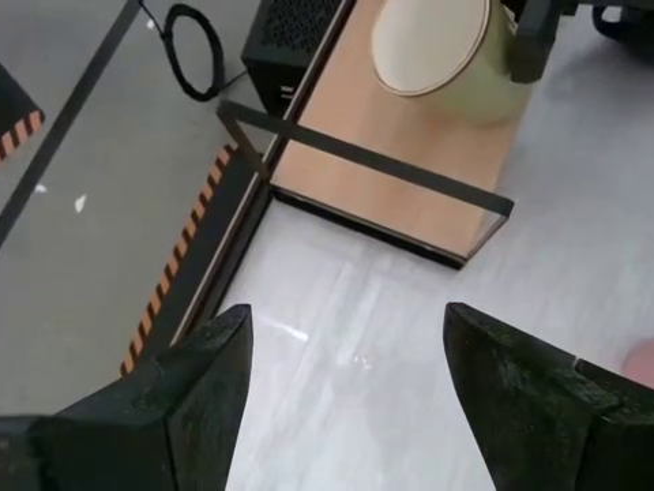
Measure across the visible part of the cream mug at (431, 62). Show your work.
Real span ≈ 9.7 cm
Endpoints: (374, 62), (506, 62)
Span in the image = 506 - 374 = 132 px
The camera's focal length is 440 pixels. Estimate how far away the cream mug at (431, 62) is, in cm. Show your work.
Distance = focal length · real span / span in the image = 440 · 9.7 / 132 = 32.3 cm
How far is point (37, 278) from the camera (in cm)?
143.5
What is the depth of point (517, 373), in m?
0.078
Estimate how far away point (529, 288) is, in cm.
41.5
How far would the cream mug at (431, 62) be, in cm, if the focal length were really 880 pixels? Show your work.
Distance = focal length · real span / span in the image = 880 · 9.7 / 132 = 64.7 cm
